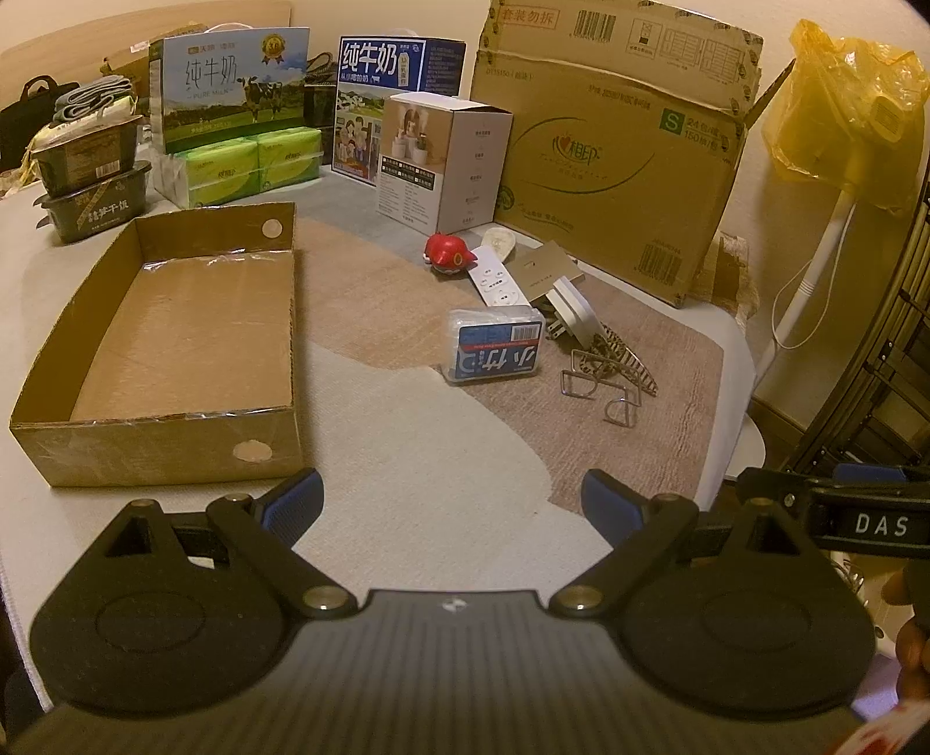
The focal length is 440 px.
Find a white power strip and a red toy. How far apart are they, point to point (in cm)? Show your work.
White power strip: at (497, 282), depth ≈ 46.4 cm
Red toy: at (446, 251), depth ≈ 47.6 cm
Offset in the image plane ≈ 6.7 cm
Depth offset = 47.6 − 46.4 = 1.2 cm
Straight-line distance = √(offset in the image plane² + depth offset²) = √(6.7² + 1.2²) = 6.8 cm
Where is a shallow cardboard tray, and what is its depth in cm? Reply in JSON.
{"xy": [175, 343], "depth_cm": 34.1}
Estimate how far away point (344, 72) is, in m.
0.627
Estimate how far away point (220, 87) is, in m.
0.516
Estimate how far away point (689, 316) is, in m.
0.525
